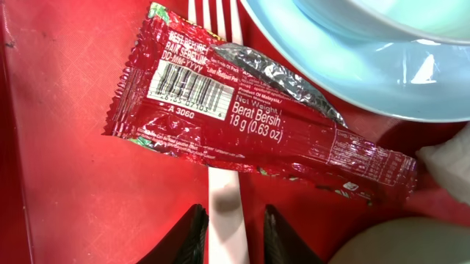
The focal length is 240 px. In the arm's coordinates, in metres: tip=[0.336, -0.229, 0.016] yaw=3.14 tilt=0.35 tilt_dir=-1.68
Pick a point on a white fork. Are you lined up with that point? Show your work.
White fork: at (220, 192)
Spot straight below the gripper: (231, 201)
Offset right in the image ≈ -0.005 m
Offset up in the image ≈ 0.004 m
Image right, in the arm's axes = (cos(yaw), sin(yaw)) = (cos(3.14), sin(3.14)) = (-1.000, 0.002)
Image up, in the arm's axes = (-sin(yaw), cos(yaw)) = (-0.002, -1.000)
Move = offset right * image right + offset up * image up = -0.005 * (-1.000, 0.002) + 0.004 * (-0.002, -1.000) = (0.005, -0.004) m
Goal = tip + move = (0.336, -0.229) + (0.005, -0.004) = (0.341, -0.233) m
Length of the move = sqrt(0.005^2 + (-0.004)^2) = 0.006 m
Lined up (within 0.02 m)? 0.006 < 0.02, so yes
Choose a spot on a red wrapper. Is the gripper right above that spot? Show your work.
Red wrapper: at (250, 125)
Spot straight below the gripper: (231, 201)
Offset right in the image ≈ 0.007 m
Offset up in the image ≈ 0.037 m
Image right, in the arm's axes = (cos(yaw), sin(yaw)) = (cos(3.14), sin(3.14)) = (-1.000, 0.002)
Image up, in the arm's axes = (-sin(yaw), cos(yaw)) = (-0.002, -1.000)
Move = offset right * image right + offset up * image up = 0.007 * (-1.000, 0.002) + 0.037 * (-0.002, -1.000) = (-0.007, -0.037) m
Goal = tip + move = (0.336, -0.229) + (-0.007, -0.037) = (0.329, -0.266) m
Length of the move = sqrt((-0.007)^2 + (-0.037)^2) = 0.038 m
Lined up (within 0.02 m)? 0.038 >= 0.02, so no
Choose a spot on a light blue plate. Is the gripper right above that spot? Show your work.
Light blue plate: at (352, 81)
Spot straight below the gripper: (231, 201)
Offset right in the image ≈ 0.053 m
Offset up in the image ≈ 0.055 m
Image right, in the arm's axes = (cos(yaw), sin(yaw)) = (cos(3.14), sin(3.14)) = (-1.000, 0.002)
Image up, in the arm's axes = (-sin(yaw), cos(yaw)) = (-0.002, -1.000)
Move = offset right * image right + offset up * image up = 0.053 * (-1.000, 0.002) + 0.055 * (-0.002, -1.000) = (-0.053, -0.055) m
Goal = tip + move = (0.336, -0.229) + (-0.053, -0.055) = (0.283, -0.284) m
Length of the move = sqrt((-0.053)^2 + (-0.055)^2) = 0.076 m
Lined up (within 0.02 m)? 0.076 >= 0.02, so no
